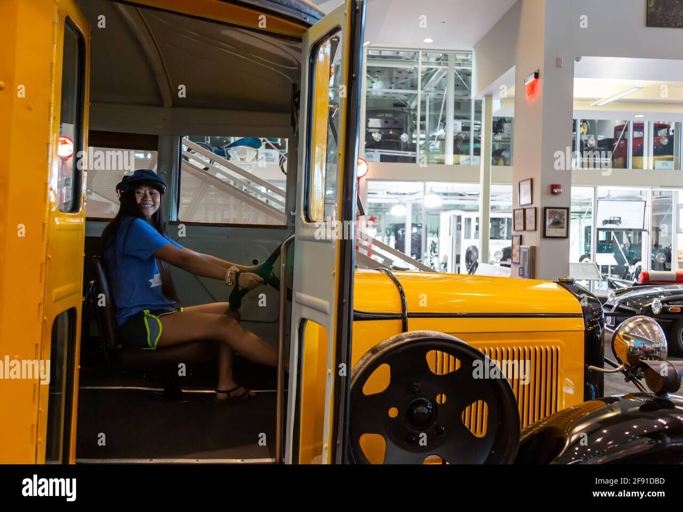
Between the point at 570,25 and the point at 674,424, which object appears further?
the point at 570,25

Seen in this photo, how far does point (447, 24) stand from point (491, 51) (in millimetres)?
993

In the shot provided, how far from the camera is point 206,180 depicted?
16.0 feet

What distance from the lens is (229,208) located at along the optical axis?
4.86 m

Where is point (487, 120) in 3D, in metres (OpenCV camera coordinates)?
(3.06, -2.84, 10.72)

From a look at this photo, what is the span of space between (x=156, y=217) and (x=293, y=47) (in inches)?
63.8

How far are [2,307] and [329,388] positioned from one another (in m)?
1.11

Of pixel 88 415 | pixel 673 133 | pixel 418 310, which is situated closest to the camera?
pixel 418 310

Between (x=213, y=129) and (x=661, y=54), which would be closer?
(x=213, y=129)

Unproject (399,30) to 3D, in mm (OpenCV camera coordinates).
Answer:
(1145, -4416, 10035)

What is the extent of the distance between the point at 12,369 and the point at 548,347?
229 centimetres

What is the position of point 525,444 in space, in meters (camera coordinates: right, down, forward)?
(0.77, 0.78, 2.13)

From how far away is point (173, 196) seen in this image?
4701 mm

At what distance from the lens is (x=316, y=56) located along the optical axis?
2.07 metres

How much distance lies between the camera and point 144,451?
2705mm

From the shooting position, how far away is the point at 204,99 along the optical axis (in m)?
4.39

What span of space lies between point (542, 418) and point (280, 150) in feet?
9.95

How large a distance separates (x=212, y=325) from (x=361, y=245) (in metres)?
4.43

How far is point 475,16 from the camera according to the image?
9.32m

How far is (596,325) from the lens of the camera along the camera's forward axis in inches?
102

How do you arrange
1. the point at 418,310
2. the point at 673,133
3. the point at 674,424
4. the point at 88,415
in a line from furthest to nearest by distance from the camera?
the point at 673,133, the point at 88,415, the point at 418,310, the point at 674,424

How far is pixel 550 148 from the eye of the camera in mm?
7501
